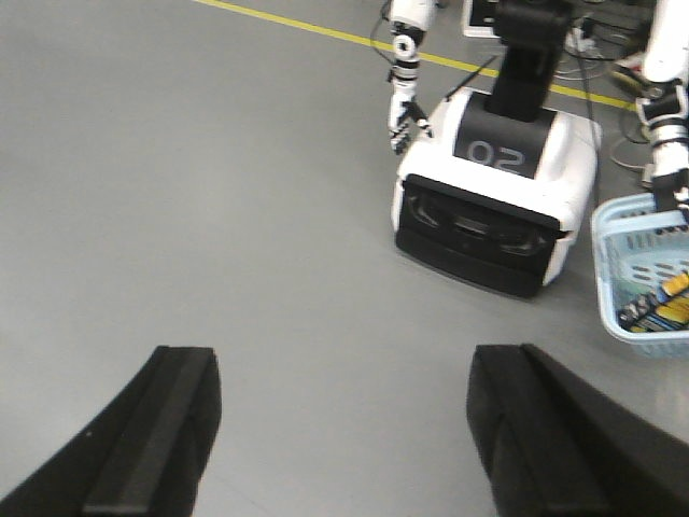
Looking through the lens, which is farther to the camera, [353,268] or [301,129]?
[301,129]

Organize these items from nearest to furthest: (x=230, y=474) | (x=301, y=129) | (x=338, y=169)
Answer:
(x=230, y=474), (x=338, y=169), (x=301, y=129)

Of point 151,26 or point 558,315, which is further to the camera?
point 151,26

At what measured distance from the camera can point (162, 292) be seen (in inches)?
56.53

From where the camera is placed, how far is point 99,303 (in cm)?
140.5

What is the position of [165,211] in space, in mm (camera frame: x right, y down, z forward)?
(-561, -92, 1662)

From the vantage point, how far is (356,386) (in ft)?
4.102

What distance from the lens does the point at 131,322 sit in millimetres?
1363

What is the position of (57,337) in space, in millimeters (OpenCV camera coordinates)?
(-713, 239, 1327)

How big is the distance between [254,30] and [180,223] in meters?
1.340

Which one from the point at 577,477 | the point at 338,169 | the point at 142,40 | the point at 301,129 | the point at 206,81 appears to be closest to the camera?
the point at 577,477

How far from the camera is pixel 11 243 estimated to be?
1.550 metres

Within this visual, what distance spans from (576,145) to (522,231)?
0.308 m

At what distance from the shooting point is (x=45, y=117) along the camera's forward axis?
2.015 metres

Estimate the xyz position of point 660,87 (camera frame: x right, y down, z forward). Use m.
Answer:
(0.607, -0.296, 1.037)

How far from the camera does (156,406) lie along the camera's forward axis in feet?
0.382

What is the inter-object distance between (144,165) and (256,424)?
3.443ft

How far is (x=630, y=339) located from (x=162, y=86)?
1925 mm

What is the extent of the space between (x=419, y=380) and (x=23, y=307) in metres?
1.030

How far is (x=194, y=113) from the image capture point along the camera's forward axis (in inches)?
81.00

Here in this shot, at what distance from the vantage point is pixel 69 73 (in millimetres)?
2267

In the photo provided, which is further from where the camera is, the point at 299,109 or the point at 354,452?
the point at 299,109

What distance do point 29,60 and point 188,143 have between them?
1040 mm
